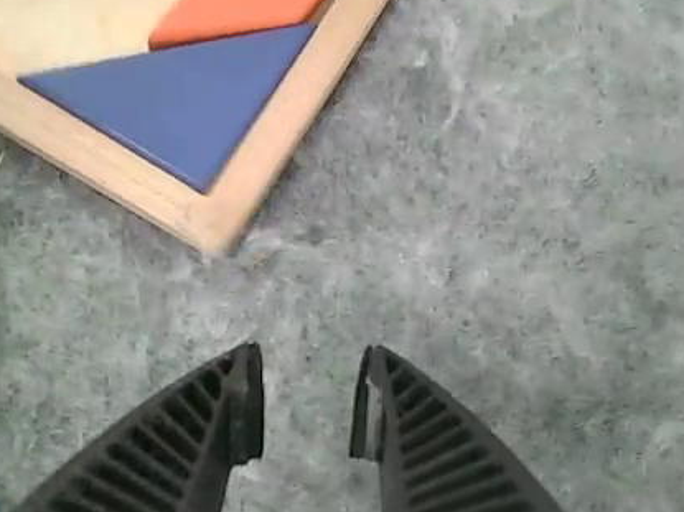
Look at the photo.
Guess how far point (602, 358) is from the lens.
The depth is 17.6 centimetres.

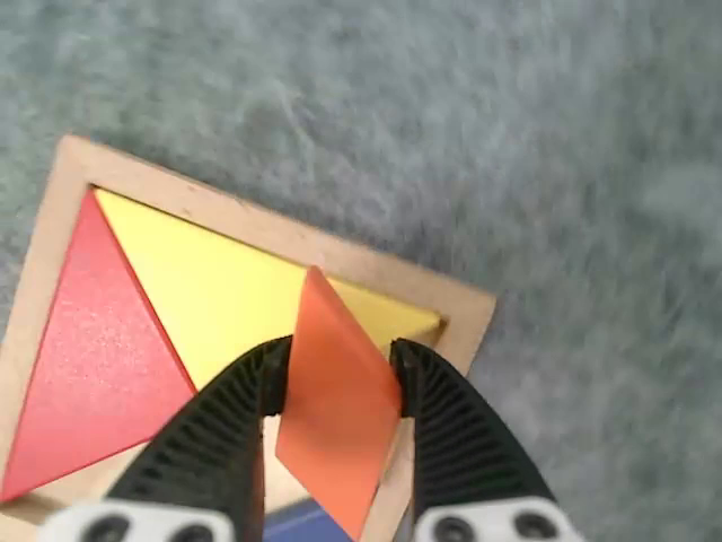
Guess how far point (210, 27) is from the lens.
The depth is 13.9 centimetres.

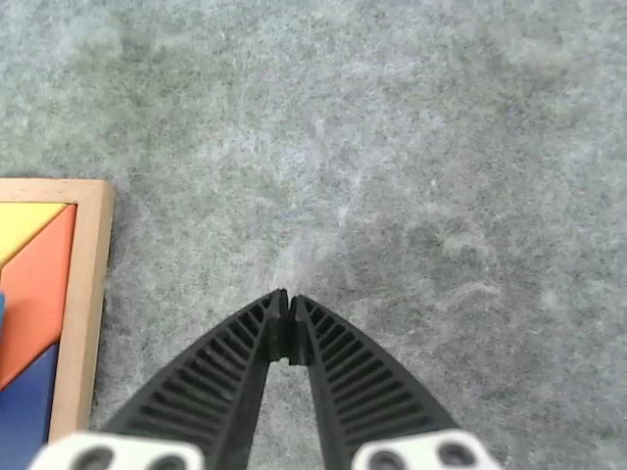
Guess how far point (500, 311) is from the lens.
The depth is 15.9 centimetres.

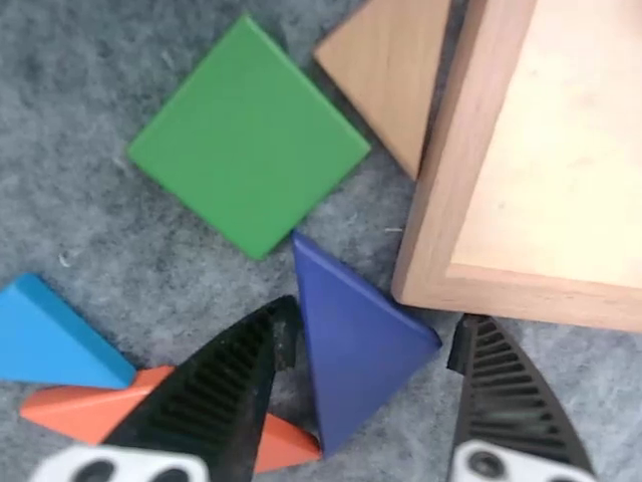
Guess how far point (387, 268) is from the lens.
The depth is 13.1 centimetres.

